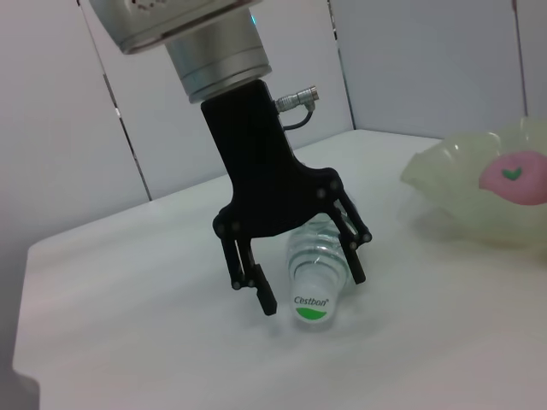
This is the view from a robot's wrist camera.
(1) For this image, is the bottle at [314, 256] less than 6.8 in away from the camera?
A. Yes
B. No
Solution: B
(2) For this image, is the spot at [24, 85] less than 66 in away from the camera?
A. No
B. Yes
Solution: B
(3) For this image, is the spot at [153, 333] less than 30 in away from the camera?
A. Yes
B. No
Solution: A
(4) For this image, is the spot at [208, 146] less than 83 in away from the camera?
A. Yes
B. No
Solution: A
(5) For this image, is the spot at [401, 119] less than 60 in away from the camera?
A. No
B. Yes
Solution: B
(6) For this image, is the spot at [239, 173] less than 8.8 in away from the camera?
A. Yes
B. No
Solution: B
